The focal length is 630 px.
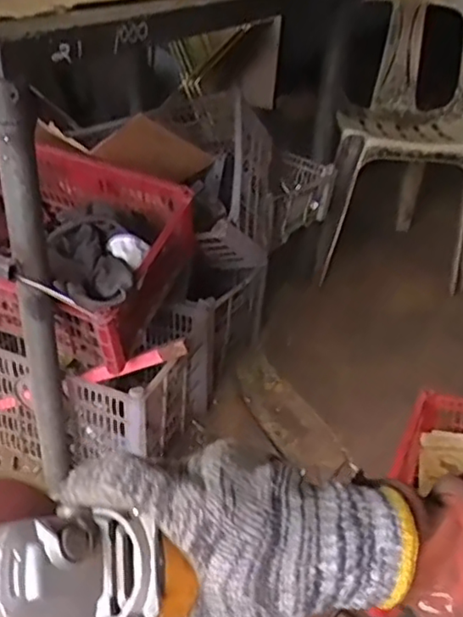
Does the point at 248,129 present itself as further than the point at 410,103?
No

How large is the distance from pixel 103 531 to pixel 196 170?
1.026 metres

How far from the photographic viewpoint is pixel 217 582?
29.0 centimetres

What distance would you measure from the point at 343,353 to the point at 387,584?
50.31 inches

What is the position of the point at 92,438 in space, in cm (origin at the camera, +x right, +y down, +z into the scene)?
(-23.9, 22.3, 106.4)

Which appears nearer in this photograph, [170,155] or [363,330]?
[170,155]

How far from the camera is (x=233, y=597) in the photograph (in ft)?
0.955

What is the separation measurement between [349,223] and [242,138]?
54.4 cm

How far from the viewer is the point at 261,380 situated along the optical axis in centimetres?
138.0

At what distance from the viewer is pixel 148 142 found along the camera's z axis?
48.95 inches

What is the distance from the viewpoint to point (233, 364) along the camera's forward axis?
4.420 feet

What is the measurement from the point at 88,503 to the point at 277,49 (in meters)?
2.064

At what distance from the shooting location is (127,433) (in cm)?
100.3

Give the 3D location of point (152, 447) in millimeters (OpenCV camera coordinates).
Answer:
(-140, 246, 1093)

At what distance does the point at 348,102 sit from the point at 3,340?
106.8cm

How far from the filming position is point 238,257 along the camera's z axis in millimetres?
1220

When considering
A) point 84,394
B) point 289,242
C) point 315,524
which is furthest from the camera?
point 289,242

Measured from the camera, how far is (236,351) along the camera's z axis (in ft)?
4.434

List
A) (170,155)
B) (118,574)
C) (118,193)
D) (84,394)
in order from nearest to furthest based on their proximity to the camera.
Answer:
(118,574)
(84,394)
(118,193)
(170,155)

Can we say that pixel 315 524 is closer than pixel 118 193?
Yes

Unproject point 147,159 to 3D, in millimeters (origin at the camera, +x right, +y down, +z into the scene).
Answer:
(-162, -277, 1275)

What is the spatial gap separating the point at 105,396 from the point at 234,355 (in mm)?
418

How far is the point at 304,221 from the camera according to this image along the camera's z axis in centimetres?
146.7
